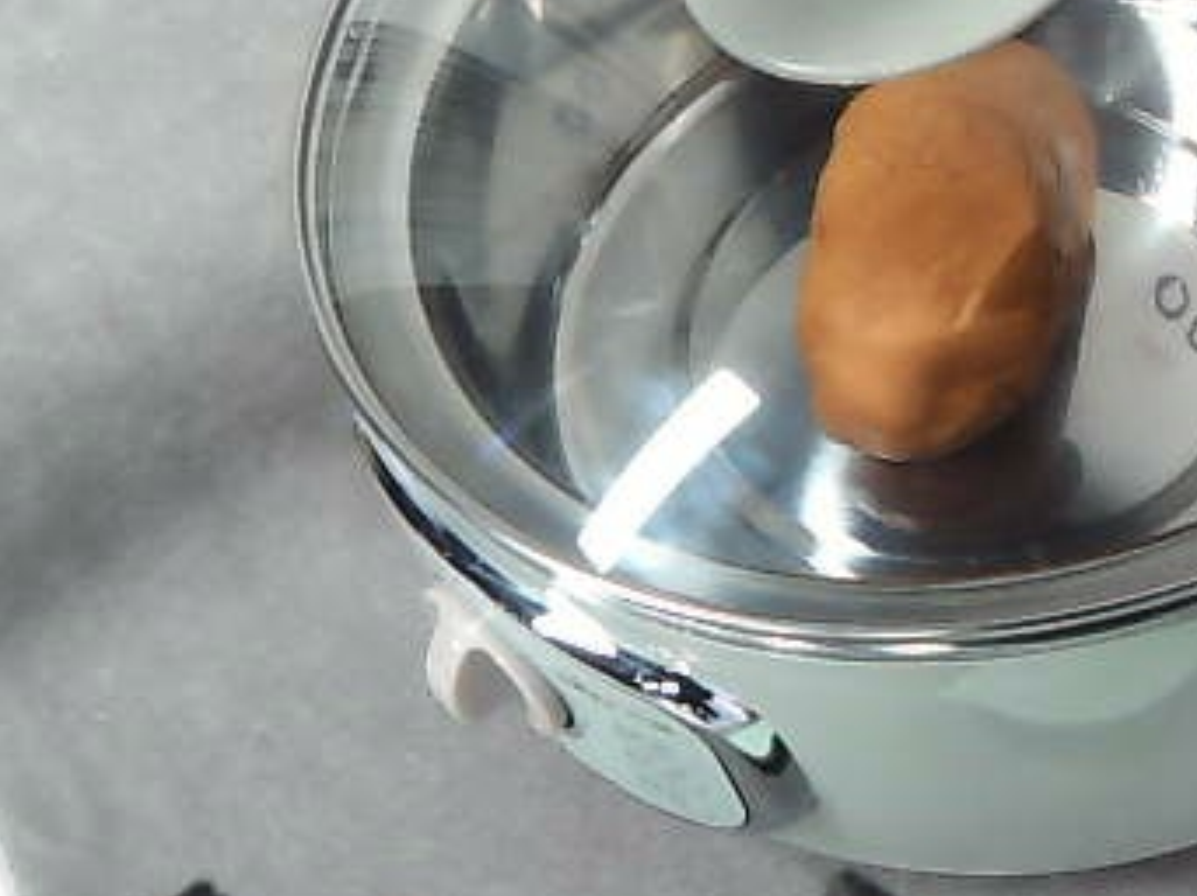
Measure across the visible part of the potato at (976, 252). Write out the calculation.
Real size ≈ 5.9 cm
Edge pixels: (808, 244), (1095, 258)
Size in the image = √((1095 − 808)² + (258 − 244)²) = 287 px
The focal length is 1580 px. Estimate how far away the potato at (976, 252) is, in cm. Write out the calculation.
Depth = focal length × real size ÷ size in the image = 1580 × 5.9 ÷ 287 = 32.5 cm
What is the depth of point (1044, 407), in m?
0.359
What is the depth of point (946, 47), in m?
0.243
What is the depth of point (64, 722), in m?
0.446
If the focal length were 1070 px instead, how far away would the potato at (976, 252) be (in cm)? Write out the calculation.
Depth = focal length × real size ÷ size in the image = 1070 × 5.9 ÷ 287 = 22.0 cm
